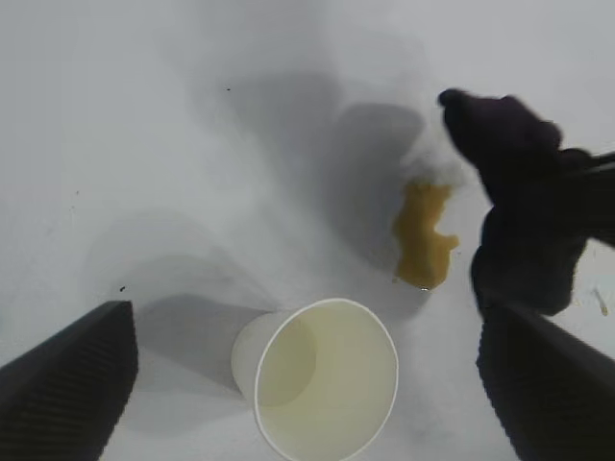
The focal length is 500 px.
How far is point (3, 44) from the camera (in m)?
0.267
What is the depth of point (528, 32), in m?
0.424
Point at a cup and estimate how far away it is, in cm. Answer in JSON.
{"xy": [322, 385], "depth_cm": 29.1}
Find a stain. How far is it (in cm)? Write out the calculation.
Position in the image: (423, 241)
Endpoints: (422, 181), (429, 289)
Size in pixels = √((429 - 422)² + (289 - 181)²) = 108 px
True size ≈ 7.9 cm
Distance from the camera = focal length × true size / size in pixels = 500 × 7.9 / 108 = 36.6 cm
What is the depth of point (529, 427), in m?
0.102
